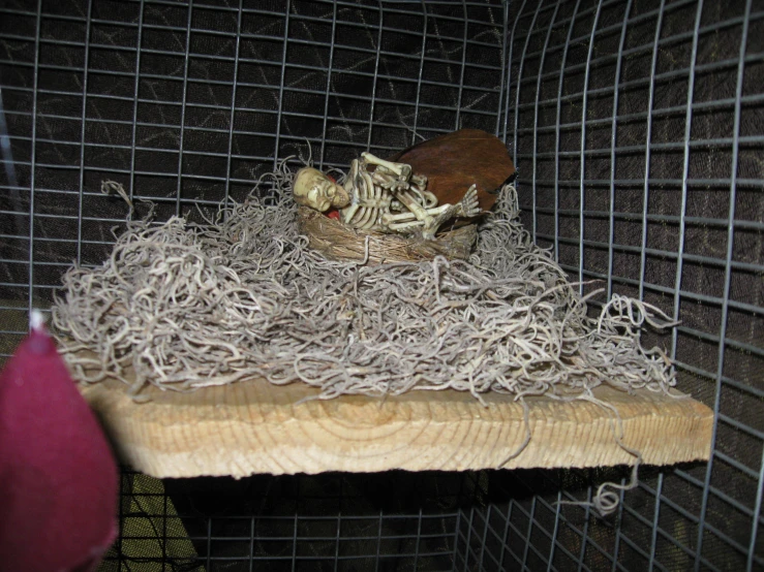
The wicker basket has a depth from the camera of 12.2 inches.
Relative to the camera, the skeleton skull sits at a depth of 12.2 inches.
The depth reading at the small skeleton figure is 12.6 inches.
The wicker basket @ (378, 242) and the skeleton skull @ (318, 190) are 1.3 inches apart.
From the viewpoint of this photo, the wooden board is 9.4 inches away.
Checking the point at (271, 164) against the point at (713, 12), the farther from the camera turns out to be the point at (271, 164).
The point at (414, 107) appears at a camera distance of 15.1 inches.
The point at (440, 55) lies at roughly 15.0 inches from the camera.
